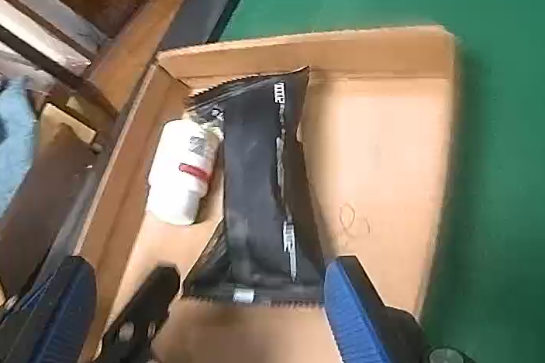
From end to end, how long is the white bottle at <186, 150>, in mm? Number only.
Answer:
60
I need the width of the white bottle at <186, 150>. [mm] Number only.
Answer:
36
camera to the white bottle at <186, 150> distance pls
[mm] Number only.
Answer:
275
